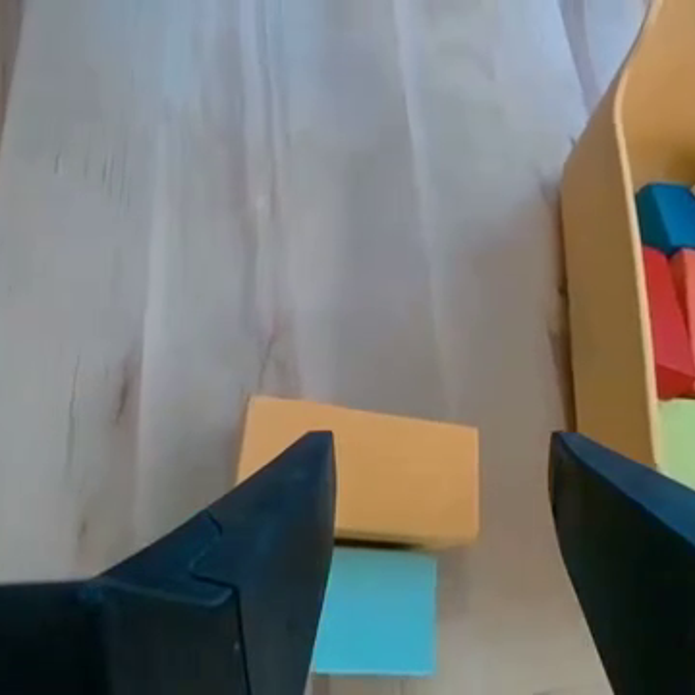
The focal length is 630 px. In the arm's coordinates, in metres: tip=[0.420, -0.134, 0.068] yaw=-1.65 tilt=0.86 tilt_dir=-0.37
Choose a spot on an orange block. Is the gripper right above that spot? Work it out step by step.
Orange block: pixel (361, 473)
Spot straight below the gripper: (372, 510)
Error right in the image ~ -0.003 m
Error up in the image ~ 0.009 m
Image right, in the arm's axes = (cos(yaw), sin(yaw)) = (cos(-1.65), sin(-1.65)) = (-0.079, -0.997)
Image up, in the arm's axes = (-sin(yaw), cos(yaw)) = (0.997, -0.079)
Move = error right * image right + error up * image up = -0.003 * (-0.079, -0.997) + 0.009 * (0.997, -0.079) = (0.009, 0.002) m
Target = tip + move = (0.420, -0.134) + (0.009, 0.002) = (0.429, -0.132) m
Length of the move = sqrt(0.009**2 + 0.002**2) = 0.009 m
Lined up (within 0.02 m)? 0.009 < 0.02, so yes
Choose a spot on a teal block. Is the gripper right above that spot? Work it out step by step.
Teal block: pixel (375, 609)
Spot straight below the gripper: (372, 510)
Error right in the image ~ 0.006 m
Error up in the image ~ -0.021 m
Image right, in the arm's axes = (cos(yaw), sin(yaw)) = (cos(-1.65), sin(-1.65)) = (-0.079, -0.997)
Image up, in the arm's axes = (-sin(yaw), cos(yaw)) = (0.997, -0.079)
Move = error right * image right + error up * image up = 0.006 * (-0.079, -0.997) + (-0.021) * (0.997, -0.079) = (-0.021, -0.004) m
Target = tip + move = (0.420, -0.134) + (-0.021, -0.004) = (0.399, -0.138) m
Length of the move = sqrt((-0.021)**2 + (-0.004)**2) = 0.021 m
Lined up (within 0.02 m)? 0.021 >= 0.02, so no
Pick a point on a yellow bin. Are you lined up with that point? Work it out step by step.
Yellow bin: pixel (611, 290)
Spot straight below the gripper: (372, 510)
Error right in the image ~ 0.072 m
Error up in the image ~ 0.070 m
Image right, in the arm's axes = (cos(yaw), sin(yaw)) = (cos(-1.65), sin(-1.65)) = (-0.079, -0.997)
Image up, in the arm's axes = (-sin(yaw), cos(yaw)) = (0.997, -0.079)
Move = error right * image right + error up * image up = 0.072 * (-0.079, -0.997) + 0.070 * (0.997, -0.079) = (0.064, -0.077) m
Target = tip + move = (0.420, -0.134) + (0.064, -0.077) = (0.484, -0.211) m
Length of the move = sqrt(0.064**2 + (-0.077)**2) = 0.100 m
Lined up (within 0.02 m)? 0.100 >= 0.02, so no
